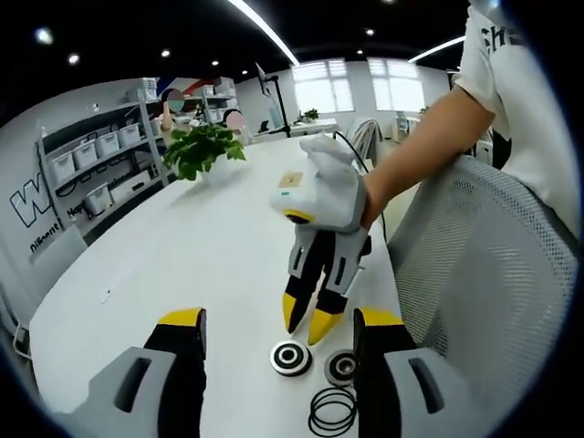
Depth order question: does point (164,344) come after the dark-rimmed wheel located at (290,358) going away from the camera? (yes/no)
No.
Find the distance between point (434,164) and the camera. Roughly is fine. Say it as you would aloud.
Eight inches.
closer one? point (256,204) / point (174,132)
Point (256,204).
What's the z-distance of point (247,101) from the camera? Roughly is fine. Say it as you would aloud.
One hundred ninety inches.
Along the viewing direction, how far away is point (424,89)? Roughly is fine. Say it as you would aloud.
One hundred forty-three inches.
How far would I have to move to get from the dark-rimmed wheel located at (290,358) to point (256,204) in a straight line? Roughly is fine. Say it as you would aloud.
Seventeen inches.
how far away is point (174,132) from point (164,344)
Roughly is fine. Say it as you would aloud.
Thirty-five inches.
